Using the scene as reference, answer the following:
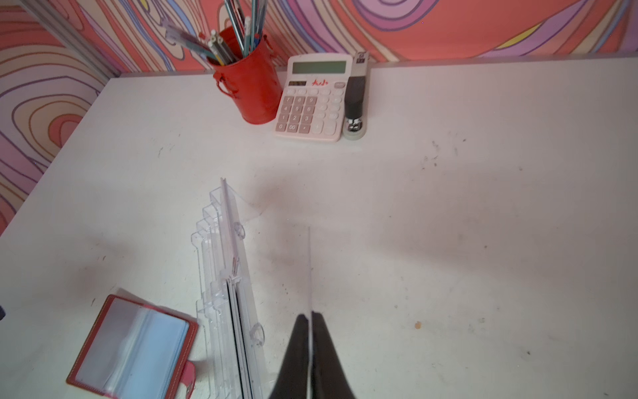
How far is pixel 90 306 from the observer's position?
1.138 feet

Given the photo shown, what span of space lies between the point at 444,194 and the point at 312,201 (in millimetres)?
176

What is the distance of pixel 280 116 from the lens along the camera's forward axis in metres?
0.39

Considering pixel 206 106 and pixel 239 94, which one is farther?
pixel 206 106

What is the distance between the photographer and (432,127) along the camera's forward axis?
1.094 feet

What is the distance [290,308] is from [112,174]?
452 millimetres

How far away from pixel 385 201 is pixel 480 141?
15.5 cm

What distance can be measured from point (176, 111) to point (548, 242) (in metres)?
0.64

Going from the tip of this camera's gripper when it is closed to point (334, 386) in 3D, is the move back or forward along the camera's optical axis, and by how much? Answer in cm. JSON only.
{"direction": "back", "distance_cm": 3.6}

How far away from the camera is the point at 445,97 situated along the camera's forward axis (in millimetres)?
349

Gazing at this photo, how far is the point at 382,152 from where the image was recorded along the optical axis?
0.34 meters

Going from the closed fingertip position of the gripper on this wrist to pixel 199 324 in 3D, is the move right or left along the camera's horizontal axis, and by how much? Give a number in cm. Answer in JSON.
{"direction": "left", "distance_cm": 14.0}

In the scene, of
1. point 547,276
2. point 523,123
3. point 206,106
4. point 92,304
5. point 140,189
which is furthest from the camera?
point 206,106

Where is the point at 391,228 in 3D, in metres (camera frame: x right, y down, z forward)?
(0.111, 0.036, 0.289)

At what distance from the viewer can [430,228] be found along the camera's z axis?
279 mm

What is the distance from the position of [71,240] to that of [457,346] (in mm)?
619

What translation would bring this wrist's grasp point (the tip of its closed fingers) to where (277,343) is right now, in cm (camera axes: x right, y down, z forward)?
(-3.3, 11.2, 17.3)

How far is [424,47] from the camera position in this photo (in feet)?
1.29

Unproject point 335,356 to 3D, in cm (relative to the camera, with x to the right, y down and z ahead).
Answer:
(0.9, 4.6, 7.0)

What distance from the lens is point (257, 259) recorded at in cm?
31.4

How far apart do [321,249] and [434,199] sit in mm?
161

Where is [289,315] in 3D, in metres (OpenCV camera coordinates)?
(-0.020, 0.135, 0.276)

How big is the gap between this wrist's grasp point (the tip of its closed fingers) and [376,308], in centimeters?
19.6

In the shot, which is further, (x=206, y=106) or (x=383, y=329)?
(x=206, y=106)

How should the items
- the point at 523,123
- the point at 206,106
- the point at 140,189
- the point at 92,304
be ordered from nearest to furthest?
the point at 523,123 → the point at 92,304 → the point at 140,189 → the point at 206,106

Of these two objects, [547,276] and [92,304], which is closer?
[547,276]

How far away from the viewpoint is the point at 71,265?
0.39 m
